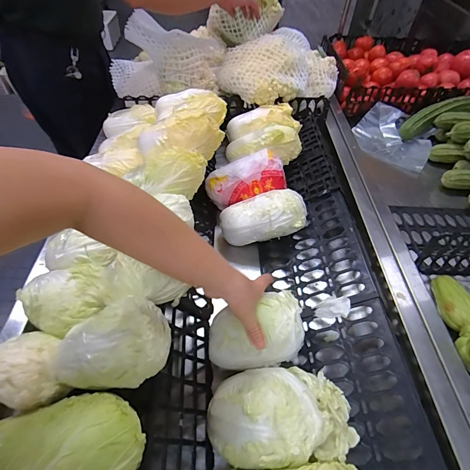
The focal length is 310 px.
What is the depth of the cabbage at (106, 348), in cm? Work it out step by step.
Edge pixels: (58, 346), (170, 346)
Real span ~ 13.6 cm
Span in pixels = 170 - 58 = 112 px
Depth = focal length * real span / span in pixels = 310 * 13.6 / 112 = 37.6 cm
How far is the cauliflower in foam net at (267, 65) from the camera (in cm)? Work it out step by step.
Edge pixels: (215, 74), (307, 74)
Real span ~ 26.6 cm
Span in pixels = 307 - 215 = 92 px
Depth = focal length * real span / span in pixels = 310 * 26.6 / 92 = 89.6 cm
